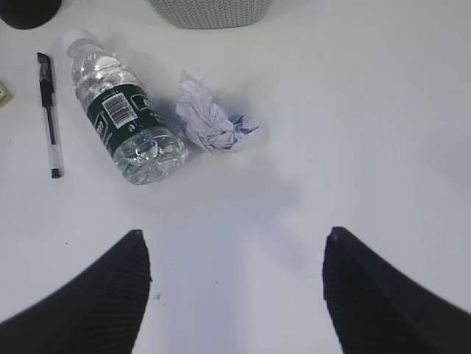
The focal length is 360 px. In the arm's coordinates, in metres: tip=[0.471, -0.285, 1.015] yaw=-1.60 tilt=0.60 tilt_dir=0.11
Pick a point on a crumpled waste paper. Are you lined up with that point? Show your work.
Crumpled waste paper: pixel (213, 117)
Spot straight below the gripper: (251, 229)
Offset right in the picture ≈ -0.031 m
Offset up in the picture ≈ 0.096 m
Picture right, in the arm's axes = (cos(yaw), sin(yaw)) = (cos(-1.60), sin(-1.60)) = (-0.029, -1.000)
Picture up, in the arm's axes = (-sin(yaw), cos(yaw)) = (1.000, -0.029)
Move = offset right * picture right + offset up * picture up = -0.031 * (-0.029, -1.000) + 0.096 * (1.000, -0.029) = (0.097, 0.028) m
New position = tip + move = (0.471, -0.285) + (0.097, 0.028) = (0.568, -0.257) m
Length of the move = sqrt(0.097^2 + 0.028^2) = 0.101 m
Lined up (within 0.02 m)? 0.101 >= 0.02, so no
